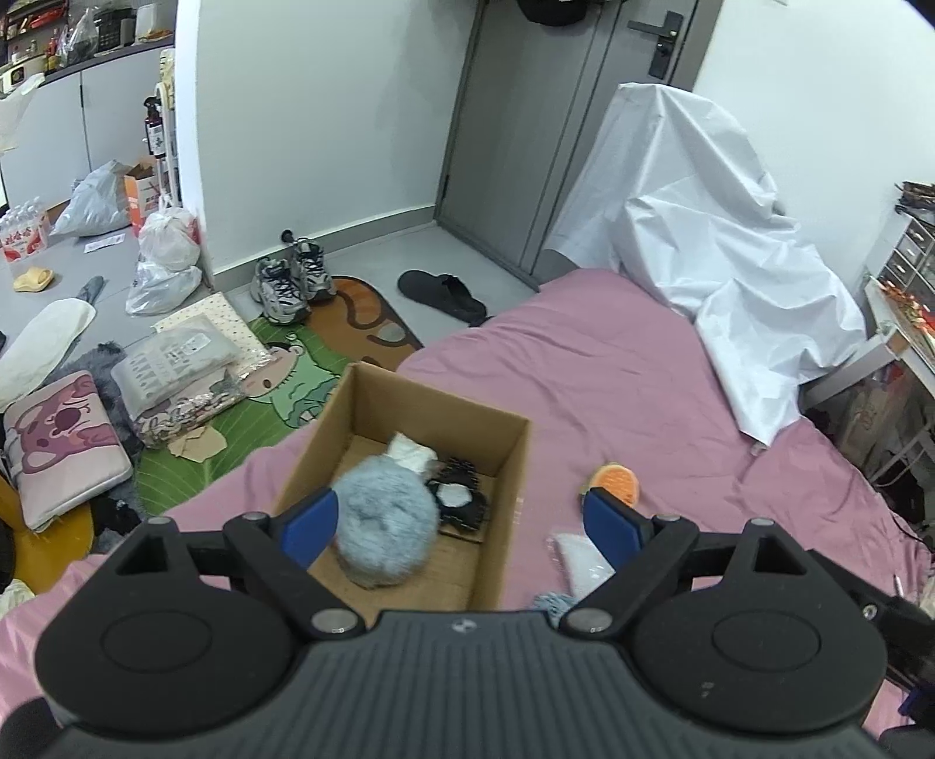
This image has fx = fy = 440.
would the slipper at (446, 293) travel farther from the camera or closer to it on its way to the cardboard box at (374, 404)?
A. farther
B. closer

B.

As seen in the frame, should the slipper be carried up or down to reach the grey fluffy toy?
A. down
B. up

A.

Which is it for the grey fluffy toy to reach the slipper: farther from the camera, or closer to it?
A. closer
B. farther

B.

